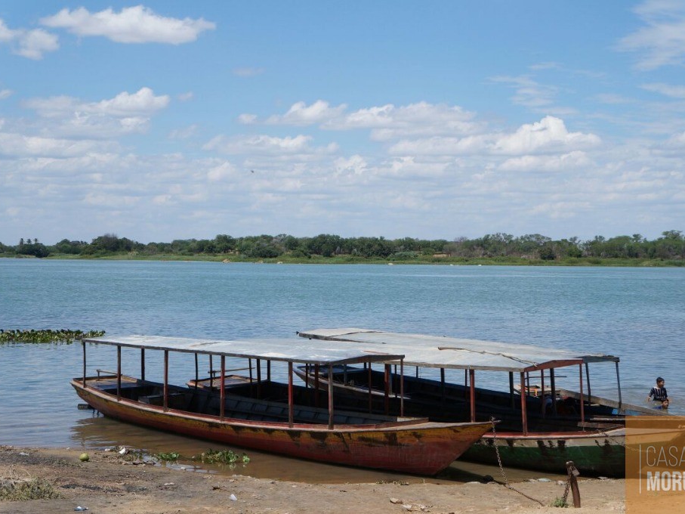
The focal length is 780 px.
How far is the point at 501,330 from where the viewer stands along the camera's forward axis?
1587 inches

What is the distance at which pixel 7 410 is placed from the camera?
1958 centimetres

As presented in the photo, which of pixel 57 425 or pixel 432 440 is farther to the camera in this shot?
pixel 57 425

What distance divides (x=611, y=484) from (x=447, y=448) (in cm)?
285

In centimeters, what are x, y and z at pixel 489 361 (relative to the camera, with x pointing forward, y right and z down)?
(1412, 269, 191)

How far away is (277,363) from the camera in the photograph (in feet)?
86.9

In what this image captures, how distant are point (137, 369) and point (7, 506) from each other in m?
15.9

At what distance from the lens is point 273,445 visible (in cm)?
1491

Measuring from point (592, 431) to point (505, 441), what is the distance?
1704 mm

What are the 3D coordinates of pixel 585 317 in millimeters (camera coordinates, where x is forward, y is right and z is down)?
(49484, 15561, 3846)

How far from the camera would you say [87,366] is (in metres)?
26.6

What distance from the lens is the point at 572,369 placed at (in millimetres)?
27784

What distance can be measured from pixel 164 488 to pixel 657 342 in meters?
28.9

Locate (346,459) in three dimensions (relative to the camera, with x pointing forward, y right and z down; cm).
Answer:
(1405, 7, 367)

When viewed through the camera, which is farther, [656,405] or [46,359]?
[46,359]

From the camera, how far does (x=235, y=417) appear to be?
1700 centimetres

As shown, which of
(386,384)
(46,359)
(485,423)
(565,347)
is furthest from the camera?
(565,347)

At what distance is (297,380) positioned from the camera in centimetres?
2395

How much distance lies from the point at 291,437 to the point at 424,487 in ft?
9.23

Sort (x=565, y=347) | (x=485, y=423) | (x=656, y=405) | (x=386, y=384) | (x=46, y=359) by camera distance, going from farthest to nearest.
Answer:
(x=565, y=347) → (x=46, y=359) → (x=656, y=405) → (x=386, y=384) → (x=485, y=423)

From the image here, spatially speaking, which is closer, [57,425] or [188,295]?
[57,425]

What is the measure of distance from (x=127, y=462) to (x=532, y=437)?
7.35 meters

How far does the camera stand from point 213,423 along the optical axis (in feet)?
51.5
